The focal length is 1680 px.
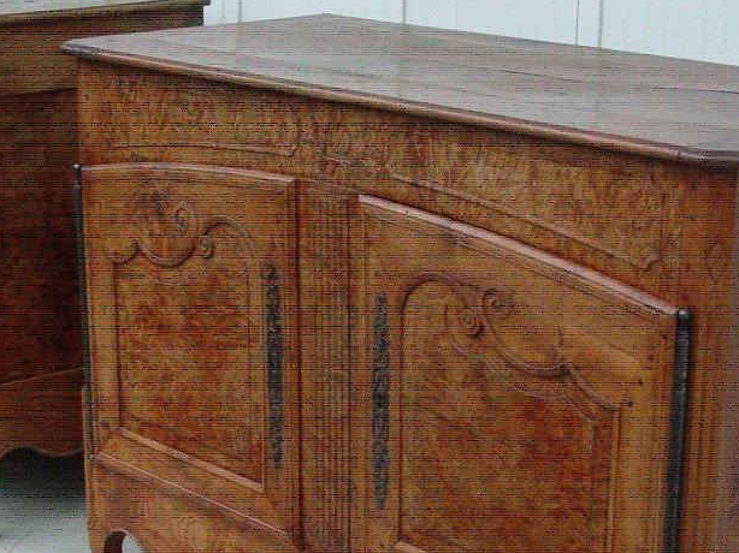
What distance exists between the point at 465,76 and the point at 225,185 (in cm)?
41

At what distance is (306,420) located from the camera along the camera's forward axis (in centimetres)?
257

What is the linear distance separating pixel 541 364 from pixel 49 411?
1.58 meters

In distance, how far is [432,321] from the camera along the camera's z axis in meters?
2.33

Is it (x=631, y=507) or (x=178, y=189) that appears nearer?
(x=631, y=507)

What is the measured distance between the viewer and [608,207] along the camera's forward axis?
2093 millimetres

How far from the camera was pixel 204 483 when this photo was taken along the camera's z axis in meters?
2.79

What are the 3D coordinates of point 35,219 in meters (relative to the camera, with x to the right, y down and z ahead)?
(-0.67, -0.12, 3.38)

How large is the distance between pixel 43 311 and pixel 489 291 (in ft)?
4.76

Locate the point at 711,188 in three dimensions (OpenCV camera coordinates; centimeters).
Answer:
(40, -10, 199)

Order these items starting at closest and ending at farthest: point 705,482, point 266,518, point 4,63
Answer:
point 705,482
point 266,518
point 4,63

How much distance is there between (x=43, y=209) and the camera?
339 centimetres

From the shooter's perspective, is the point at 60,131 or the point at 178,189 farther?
the point at 60,131

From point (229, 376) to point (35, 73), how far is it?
94 cm

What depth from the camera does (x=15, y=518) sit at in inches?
142

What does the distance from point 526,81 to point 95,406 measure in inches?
40.6

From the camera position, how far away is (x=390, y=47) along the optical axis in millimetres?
2849

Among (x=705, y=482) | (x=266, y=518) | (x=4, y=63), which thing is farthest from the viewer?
(x=4, y=63)

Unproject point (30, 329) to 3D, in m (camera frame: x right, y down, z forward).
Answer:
(-0.69, 0.11, 3.42)

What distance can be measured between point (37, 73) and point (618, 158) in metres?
1.60

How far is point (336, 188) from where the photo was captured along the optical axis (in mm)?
2451

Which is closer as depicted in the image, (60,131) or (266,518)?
(266,518)

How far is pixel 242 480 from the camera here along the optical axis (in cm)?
271
